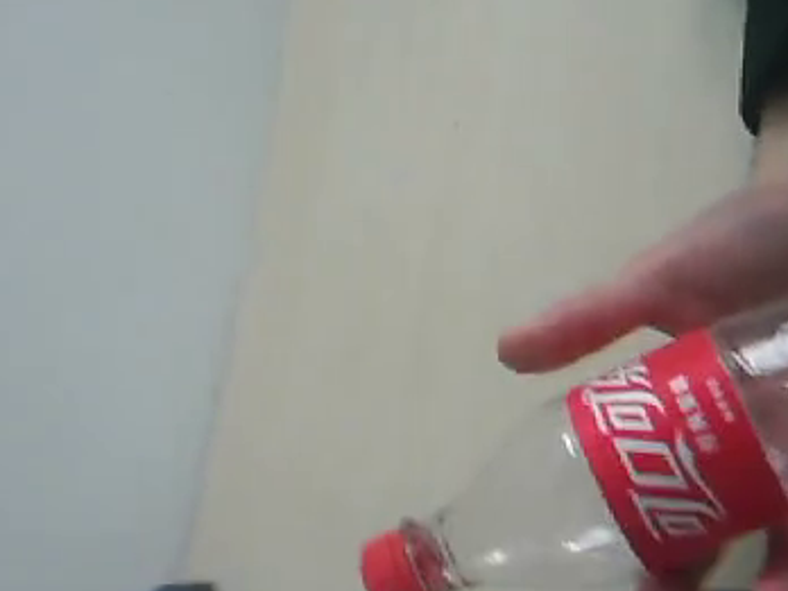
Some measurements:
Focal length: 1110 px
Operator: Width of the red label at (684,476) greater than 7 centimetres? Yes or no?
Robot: No
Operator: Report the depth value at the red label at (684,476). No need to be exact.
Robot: 25 centimetres
